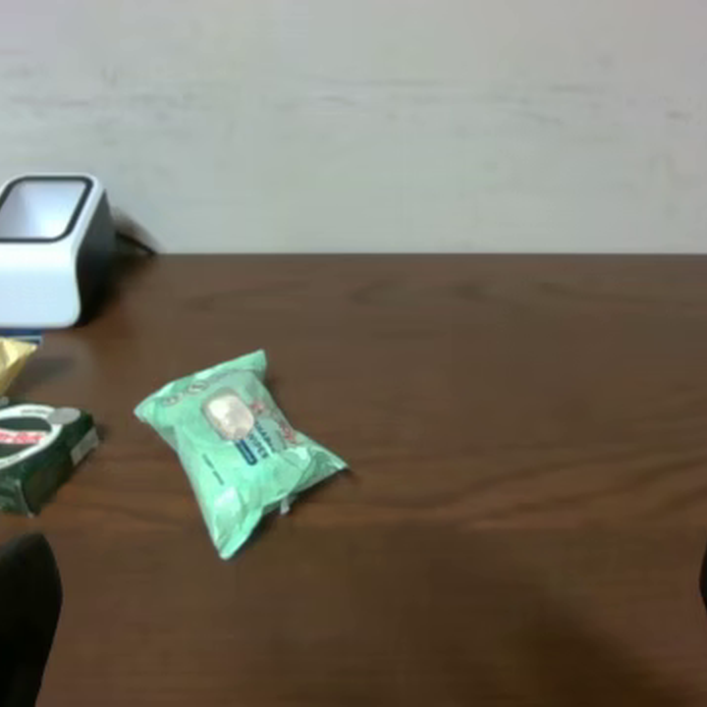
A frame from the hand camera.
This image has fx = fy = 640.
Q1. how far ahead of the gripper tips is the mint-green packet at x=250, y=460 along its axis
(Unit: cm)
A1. 19.1

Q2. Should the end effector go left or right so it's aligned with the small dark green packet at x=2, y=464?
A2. left

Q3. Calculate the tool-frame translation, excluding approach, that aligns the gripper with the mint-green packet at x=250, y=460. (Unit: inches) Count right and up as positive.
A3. -2.3, -4.3

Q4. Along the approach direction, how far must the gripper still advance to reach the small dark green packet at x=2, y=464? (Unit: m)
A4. 0.192

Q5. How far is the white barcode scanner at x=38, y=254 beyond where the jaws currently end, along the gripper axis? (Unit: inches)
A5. 14.7

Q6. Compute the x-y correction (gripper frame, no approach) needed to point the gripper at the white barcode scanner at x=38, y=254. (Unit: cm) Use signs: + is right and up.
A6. -24.0, -5.6

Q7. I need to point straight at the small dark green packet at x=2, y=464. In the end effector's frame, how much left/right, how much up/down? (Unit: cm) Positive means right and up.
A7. -18.3, -11.3

